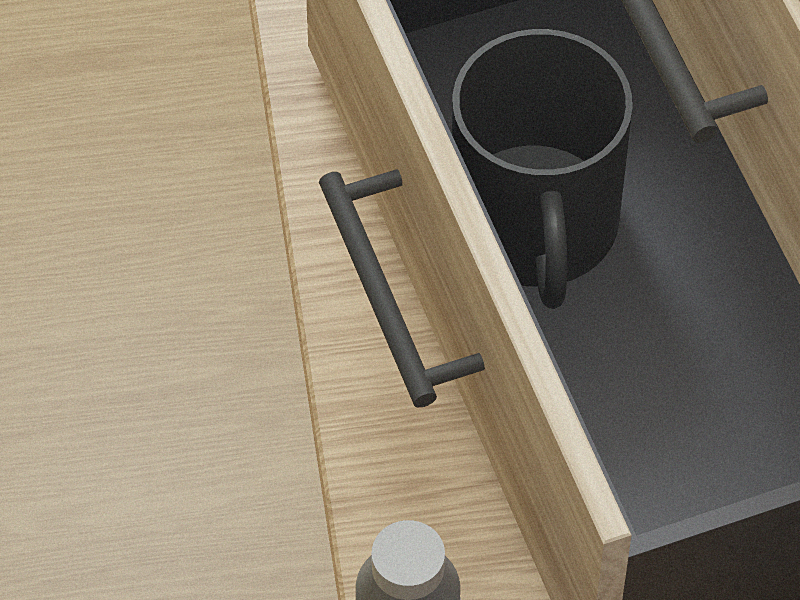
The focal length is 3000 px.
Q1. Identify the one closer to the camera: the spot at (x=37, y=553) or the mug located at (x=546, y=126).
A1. The nearer one is the mug located at (x=546, y=126).

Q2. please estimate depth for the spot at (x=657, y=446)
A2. Around 4.5 ft.

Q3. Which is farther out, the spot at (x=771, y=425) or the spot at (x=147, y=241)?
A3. Looks like the spot at (x=147, y=241).

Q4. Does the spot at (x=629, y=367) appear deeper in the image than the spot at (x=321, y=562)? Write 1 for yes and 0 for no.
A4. 0

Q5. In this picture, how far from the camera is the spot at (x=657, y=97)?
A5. I'd estimate 4.8 ft.

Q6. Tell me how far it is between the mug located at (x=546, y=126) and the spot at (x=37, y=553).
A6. I'd say 3.2 ft.

